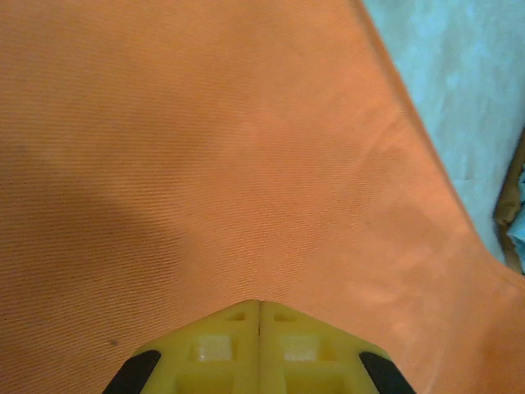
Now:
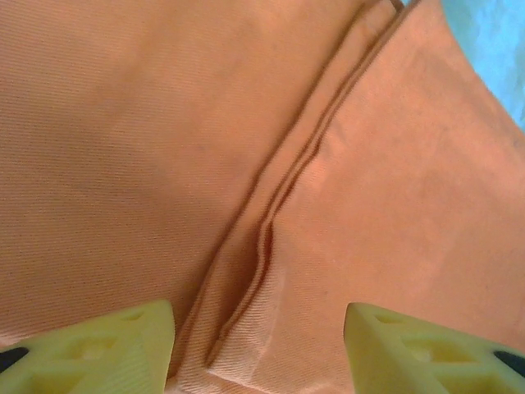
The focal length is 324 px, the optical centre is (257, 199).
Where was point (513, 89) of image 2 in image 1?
[438, 78]
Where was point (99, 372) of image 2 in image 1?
on the gripper
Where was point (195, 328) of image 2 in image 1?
out of view
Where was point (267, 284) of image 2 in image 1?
hidden
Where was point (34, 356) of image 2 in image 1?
on the gripper
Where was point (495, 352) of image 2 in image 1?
on the gripper
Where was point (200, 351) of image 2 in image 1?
out of view
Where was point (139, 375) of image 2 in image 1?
on the gripper
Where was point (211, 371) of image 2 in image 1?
out of view
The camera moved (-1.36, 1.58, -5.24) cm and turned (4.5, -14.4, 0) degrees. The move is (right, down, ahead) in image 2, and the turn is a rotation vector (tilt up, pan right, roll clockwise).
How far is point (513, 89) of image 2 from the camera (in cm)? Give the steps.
Match in image 1: (438, 78)
Lens distortion: small
Without the rotation = (438, 78) rotated by (-4.5, 14.4, 0) degrees = (557, 85)
Parallax in x = 557 - 513 = 44 px
Pixels from centre = 557 - 257 = 300 px
Depth = (focal length · move right - pixels from centre · move ahead) / parallax = (324 · (-1.36) - 300 · (-5.24)) / 44 = (-440.64 - (-1572)) / 44 = 1131.36 / 44 = 25.7 cm
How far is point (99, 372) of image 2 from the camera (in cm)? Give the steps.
Match in image 1: it moves with the camera, so can't triangulate
Estimated depth ≈ 5.8 cm
